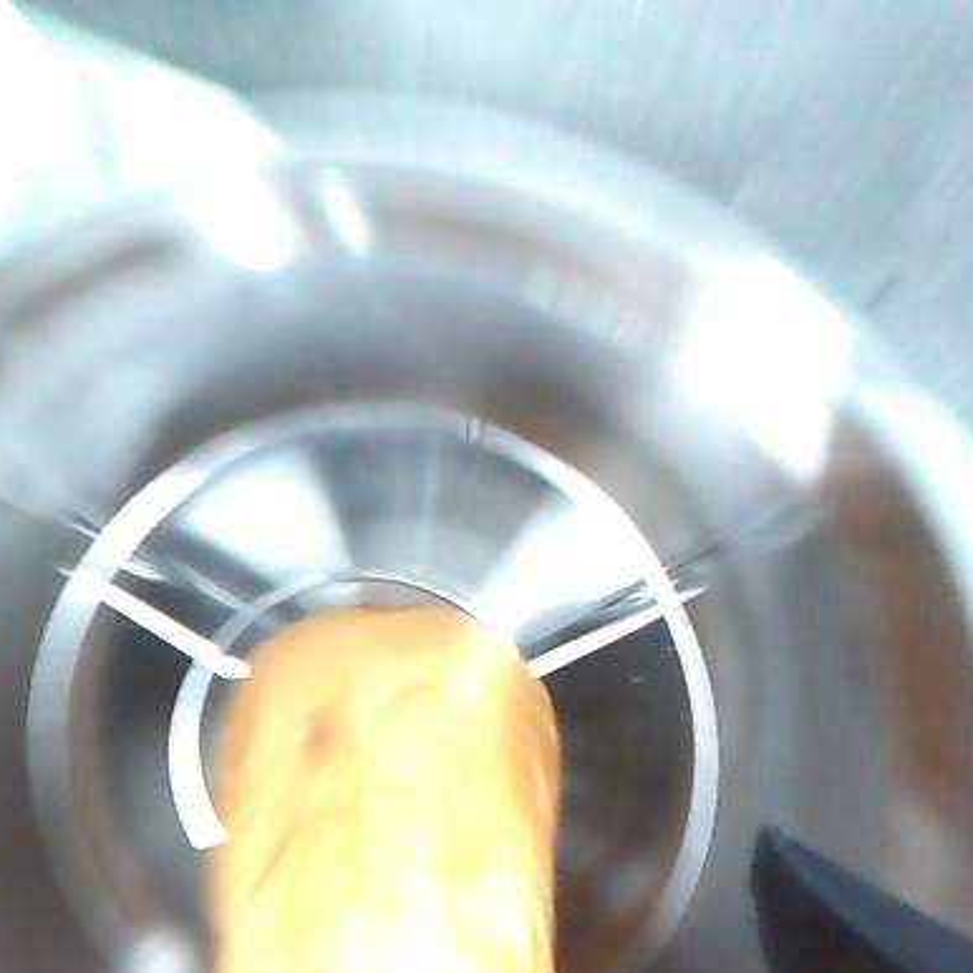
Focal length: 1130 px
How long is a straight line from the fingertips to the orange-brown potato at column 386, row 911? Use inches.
0.5 inches
